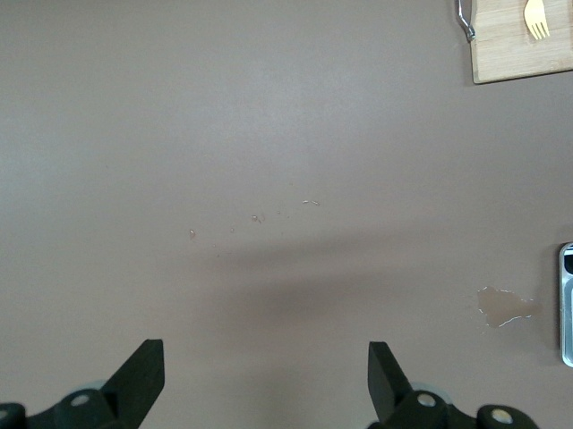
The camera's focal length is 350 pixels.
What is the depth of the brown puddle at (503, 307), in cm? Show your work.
True size ≈ 9.7 cm
Endpoints: (479, 307), (540, 307)
Size in the image = 540 - 479 = 61 px
Depth = focal length * true size / size in the image = 350 * 9.7 / 61 = 55.7 cm
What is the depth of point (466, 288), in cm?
55.0
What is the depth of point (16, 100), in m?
0.530
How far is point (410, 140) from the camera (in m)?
0.520
